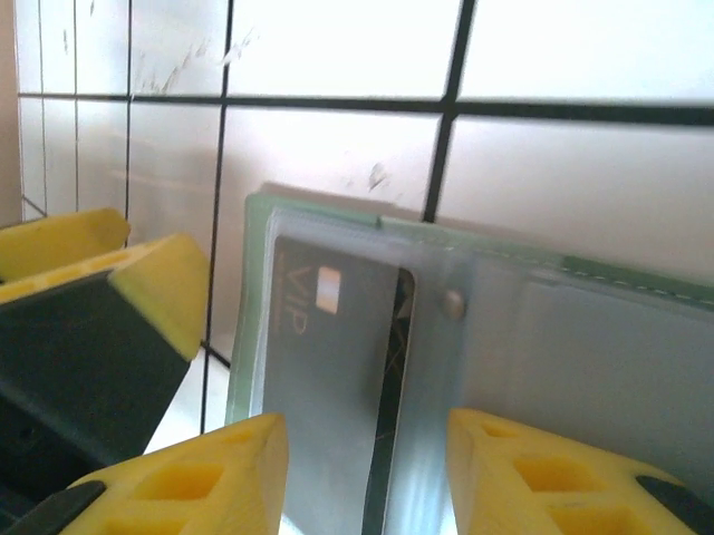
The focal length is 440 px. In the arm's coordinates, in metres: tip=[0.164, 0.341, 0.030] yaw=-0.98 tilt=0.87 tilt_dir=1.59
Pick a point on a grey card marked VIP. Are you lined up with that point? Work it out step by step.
Grey card marked VIP: pixel (325, 357)
Going straight down, the gripper lands at: (416, 413)
Gap right in the image ≈ -0.032 m
Gap up in the image ≈ 0.010 m
Image right, in the arm's axes = (cos(yaw), sin(yaw)) = (cos(-0.98), sin(-0.98)) = (0.557, -0.830)
Image up, in the arm's axes = (-sin(yaw), cos(yaw)) = (0.830, 0.557)
Move = gap right · image right + gap up · image up = -0.032 · (0.557, -0.830) + 0.010 · (0.830, 0.557) = (-0.010, 0.032) m
New position = tip + move = (0.164, 0.341) + (-0.010, 0.032) = (0.154, 0.373) m
Length of the move = √((-0.010)² + 0.032²) = 0.034 m
Lined up (within 0.02 m)? 0.034 ≥ 0.02, so no
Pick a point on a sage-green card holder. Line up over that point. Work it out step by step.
Sage-green card holder: pixel (558, 336)
Going straight down, the gripper lands at: (416, 413)
Gap right in the image ≈ 0.032 m
Gap up in the image ≈ 0.022 m
Image right, in the arm's axes = (cos(yaw), sin(yaw)) = (cos(-0.98), sin(-0.98)) = (0.557, -0.830)
Image up, in the arm's axes = (-sin(yaw), cos(yaw)) = (0.830, 0.557)
Move = gap right · image right + gap up · image up = 0.032 · (0.557, -0.830) + 0.022 · (0.830, 0.557) = (0.036, -0.014) m
New position = tip + move = (0.164, 0.341) + (0.036, -0.014) = (0.200, 0.327) m
Length of the move = √(0.036² + (-0.014)²) = 0.039 m
Lined up already (within 0.02 m)? 0.039 ≥ 0.02, so no
